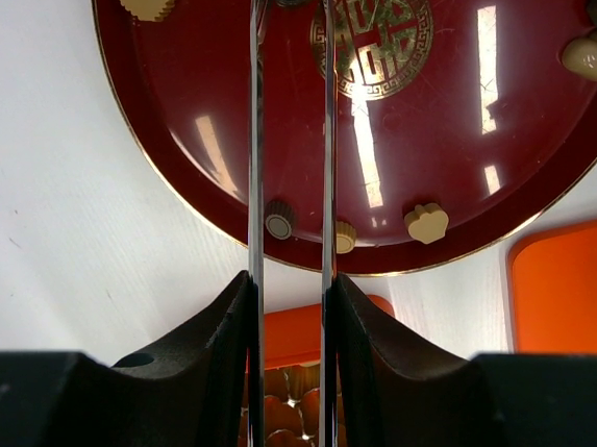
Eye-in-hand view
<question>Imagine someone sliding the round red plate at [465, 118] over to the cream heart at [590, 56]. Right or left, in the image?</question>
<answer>right</answer>
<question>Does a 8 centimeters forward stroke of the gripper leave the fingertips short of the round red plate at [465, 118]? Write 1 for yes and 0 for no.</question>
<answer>1</answer>
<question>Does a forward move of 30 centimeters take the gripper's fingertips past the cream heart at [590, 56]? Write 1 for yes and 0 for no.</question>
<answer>1</answer>
